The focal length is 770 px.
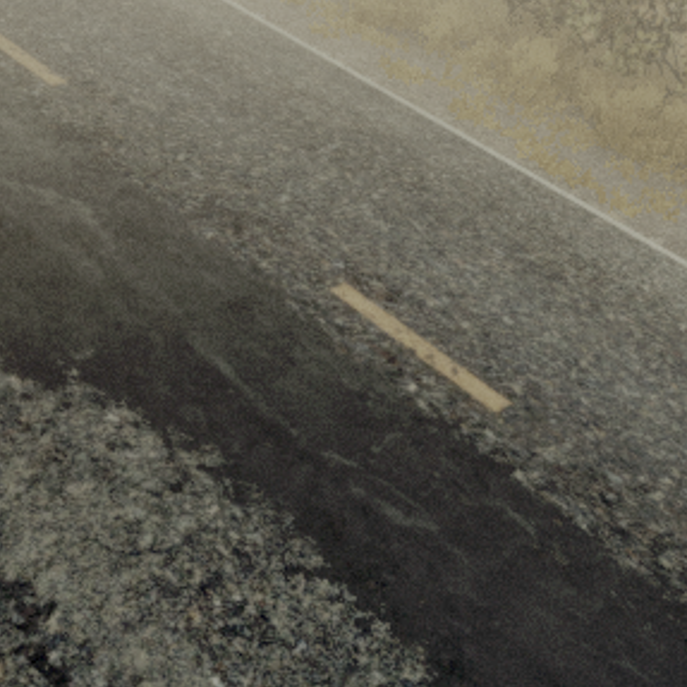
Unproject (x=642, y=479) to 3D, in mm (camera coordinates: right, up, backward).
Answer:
(1852, -864, -4653)

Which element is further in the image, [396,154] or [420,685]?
[396,154]

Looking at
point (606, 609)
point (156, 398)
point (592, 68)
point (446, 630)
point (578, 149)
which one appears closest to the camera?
point (446, 630)

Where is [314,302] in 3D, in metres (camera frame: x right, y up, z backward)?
(-0.20, 0.25, -5.37)

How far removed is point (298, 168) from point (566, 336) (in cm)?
279

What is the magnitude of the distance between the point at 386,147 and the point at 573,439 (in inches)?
160

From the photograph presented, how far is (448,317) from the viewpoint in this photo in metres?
5.61

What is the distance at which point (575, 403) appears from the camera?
16.8 ft

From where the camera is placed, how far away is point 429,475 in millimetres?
4298

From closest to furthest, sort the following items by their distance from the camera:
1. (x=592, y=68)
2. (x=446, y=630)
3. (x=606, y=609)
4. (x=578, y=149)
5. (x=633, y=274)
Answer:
(x=446, y=630) → (x=606, y=609) → (x=633, y=274) → (x=578, y=149) → (x=592, y=68)

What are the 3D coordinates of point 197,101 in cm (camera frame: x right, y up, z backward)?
(-137, 222, -756)

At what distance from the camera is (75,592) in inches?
131

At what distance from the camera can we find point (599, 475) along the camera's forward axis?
4.60m

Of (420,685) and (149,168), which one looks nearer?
(420,685)

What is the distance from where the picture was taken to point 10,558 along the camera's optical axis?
11.2 ft

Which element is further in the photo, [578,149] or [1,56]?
[578,149]

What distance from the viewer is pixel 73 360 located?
14.6 ft

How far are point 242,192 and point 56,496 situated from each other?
3.35 m

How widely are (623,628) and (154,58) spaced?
275 inches

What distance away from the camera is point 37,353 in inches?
175

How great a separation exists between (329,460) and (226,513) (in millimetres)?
690

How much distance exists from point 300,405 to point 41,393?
144cm

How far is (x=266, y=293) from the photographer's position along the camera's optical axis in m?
5.34
